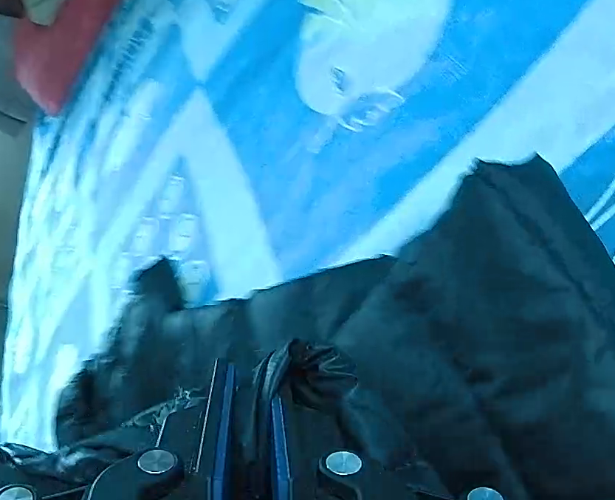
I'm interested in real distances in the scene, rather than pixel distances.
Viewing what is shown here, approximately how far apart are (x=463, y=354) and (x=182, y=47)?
40.5 centimetres

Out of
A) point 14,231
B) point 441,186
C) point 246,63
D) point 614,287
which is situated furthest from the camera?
point 14,231

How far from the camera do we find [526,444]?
0.108 m

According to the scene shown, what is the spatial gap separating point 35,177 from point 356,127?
117.9 cm

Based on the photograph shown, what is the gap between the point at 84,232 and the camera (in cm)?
51.3

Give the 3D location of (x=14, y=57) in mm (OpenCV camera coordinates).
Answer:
(-961, -664, 1183)

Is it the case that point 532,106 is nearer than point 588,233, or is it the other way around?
point 588,233

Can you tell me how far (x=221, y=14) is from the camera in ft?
1.183

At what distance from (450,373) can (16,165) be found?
2.078 metres

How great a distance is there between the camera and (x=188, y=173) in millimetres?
322

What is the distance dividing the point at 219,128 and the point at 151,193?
0.334ft

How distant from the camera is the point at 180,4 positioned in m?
0.474

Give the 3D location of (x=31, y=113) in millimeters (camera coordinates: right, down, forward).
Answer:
(-1030, -532, 1426)

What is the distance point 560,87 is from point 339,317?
114mm

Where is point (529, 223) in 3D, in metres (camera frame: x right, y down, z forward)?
(0.067, -0.008, 0.125)

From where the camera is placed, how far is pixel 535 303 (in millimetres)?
117

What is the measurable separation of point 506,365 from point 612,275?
0.131 feet

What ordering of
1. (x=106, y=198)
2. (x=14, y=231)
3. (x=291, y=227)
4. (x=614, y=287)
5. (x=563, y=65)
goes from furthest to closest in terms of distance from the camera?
(x=14, y=231) > (x=106, y=198) > (x=291, y=227) > (x=563, y=65) > (x=614, y=287)

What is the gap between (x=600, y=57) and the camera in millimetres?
119

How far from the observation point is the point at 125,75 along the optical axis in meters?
0.580

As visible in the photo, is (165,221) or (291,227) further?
(165,221)

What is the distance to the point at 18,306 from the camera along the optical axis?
0.800 meters

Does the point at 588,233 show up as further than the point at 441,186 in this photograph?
No
